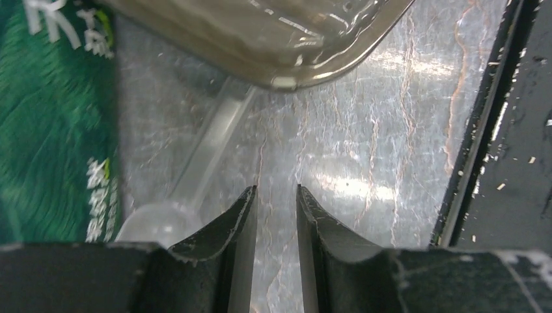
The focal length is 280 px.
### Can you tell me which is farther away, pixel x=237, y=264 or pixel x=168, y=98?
Pixel x=168, y=98.

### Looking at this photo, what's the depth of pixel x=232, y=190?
9.3 in.

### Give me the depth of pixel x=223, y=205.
9.4 in.

